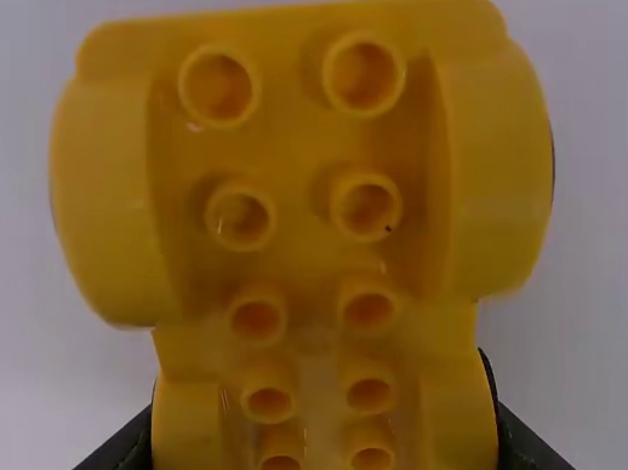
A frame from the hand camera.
Operator: In this picture, how far from the camera is the spot at (430, 370)? Reply in plain English.
Robot: 76 millimeters or so.
Operator: In this picture, how far from the camera is the spot at (5, 429)? Reply in plain English.
Robot: 142 millimeters or so.
Operator: In this picture, how far from the camera is the spot at (549, 24)? Reply in plain English.
Robot: 89 millimeters or so.
Operator: In this picture, how far from the camera is the spot at (230, 275)? Reply in plain English.
Robot: 69 millimeters or so.
Operator: In this picture, how far from the camera is the spot at (293, 96)? Reply in plain English.
Robot: 61 millimeters or so.
Operator: In this picture, how far from the camera is the spot at (148, 469)? Reply in plain English.
Robot: 65 millimeters or so.
Operator: How far are the spot at (293, 96) and the spot at (148, 469) from each other? Reply in plain English.
Robot: They're about 55 millimeters apart.
Operator: Distance of the spot at (454, 279) from the lens? Reply in plain English.
Robot: 60 millimeters.
